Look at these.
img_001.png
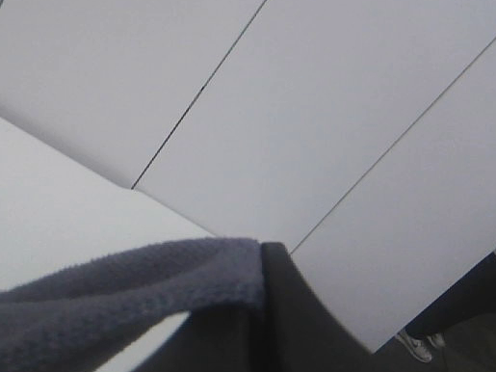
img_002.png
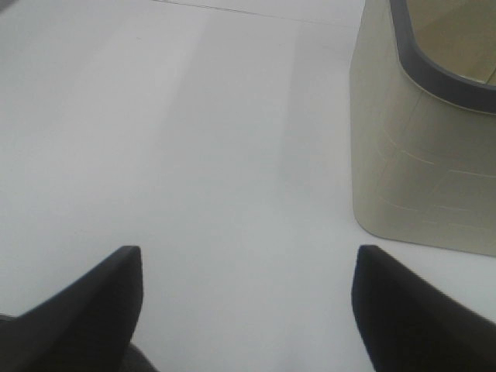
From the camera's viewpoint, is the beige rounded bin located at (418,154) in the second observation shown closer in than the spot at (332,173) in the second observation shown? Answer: Yes.
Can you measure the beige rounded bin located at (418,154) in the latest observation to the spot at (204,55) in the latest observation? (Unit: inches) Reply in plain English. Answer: 15.5 in
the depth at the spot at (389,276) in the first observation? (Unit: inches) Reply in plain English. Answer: I'd estimate 30.3 in.
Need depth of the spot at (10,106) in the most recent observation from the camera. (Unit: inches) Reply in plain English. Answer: I'd say 20.0 in.
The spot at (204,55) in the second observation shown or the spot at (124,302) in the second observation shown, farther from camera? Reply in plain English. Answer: Looks like the spot at (204,55) in the second observation shown.
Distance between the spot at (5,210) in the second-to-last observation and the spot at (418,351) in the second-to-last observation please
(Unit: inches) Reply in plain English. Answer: Roughly 63.4 in in a straight line.
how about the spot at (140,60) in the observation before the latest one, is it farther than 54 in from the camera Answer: No.
